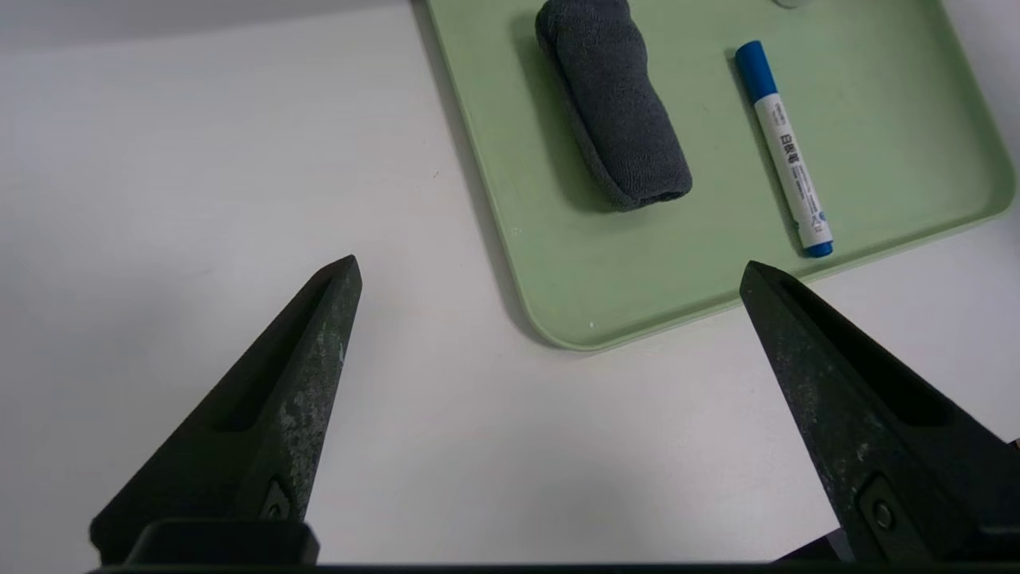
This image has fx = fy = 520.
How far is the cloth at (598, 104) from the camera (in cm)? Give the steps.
Physical size ≈ 4.6 cm
Edges: (569, 116), (651, 84)
Size in the image = sqrt((651 - 569)^2 + (116 - 84)^2) = 88 px
Depth = focal length * physical size / size in the image = 520 * 4.6 / 88 = 27.2 cm
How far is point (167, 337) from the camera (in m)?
0.239
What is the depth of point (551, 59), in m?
0.289
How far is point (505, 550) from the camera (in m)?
0.253
